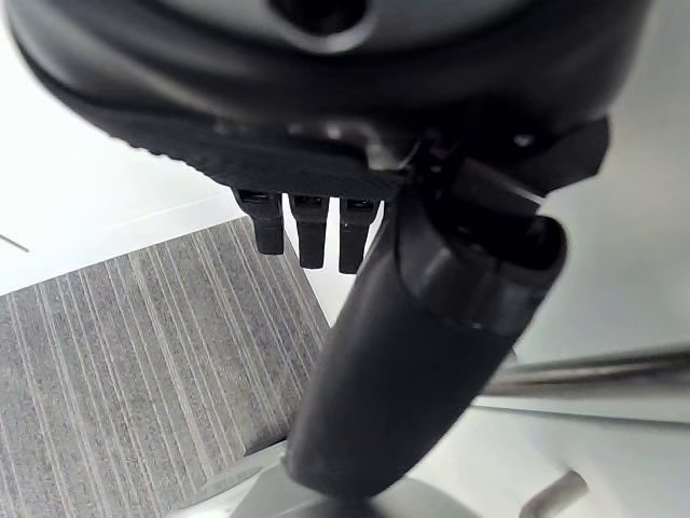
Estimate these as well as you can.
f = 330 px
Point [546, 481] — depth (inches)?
6.6 inches or so.
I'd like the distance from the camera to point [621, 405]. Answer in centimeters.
Its depth is about 11.4 centimeters.
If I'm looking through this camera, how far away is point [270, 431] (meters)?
0.581 meters or so.
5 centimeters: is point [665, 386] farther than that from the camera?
Yes.
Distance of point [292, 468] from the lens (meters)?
Around 0.094 meters.
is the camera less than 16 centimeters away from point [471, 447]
No.
